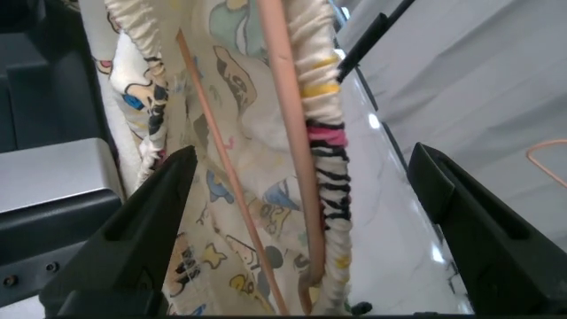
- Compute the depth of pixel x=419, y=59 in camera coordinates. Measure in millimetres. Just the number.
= 1408
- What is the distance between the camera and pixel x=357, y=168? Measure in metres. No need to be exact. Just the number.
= 1.46
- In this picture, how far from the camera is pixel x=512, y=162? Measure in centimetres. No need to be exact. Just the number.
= 117
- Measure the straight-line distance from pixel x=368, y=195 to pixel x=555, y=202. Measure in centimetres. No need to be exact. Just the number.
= 70
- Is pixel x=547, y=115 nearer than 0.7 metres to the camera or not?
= No
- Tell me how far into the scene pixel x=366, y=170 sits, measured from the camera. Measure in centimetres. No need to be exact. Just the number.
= 148
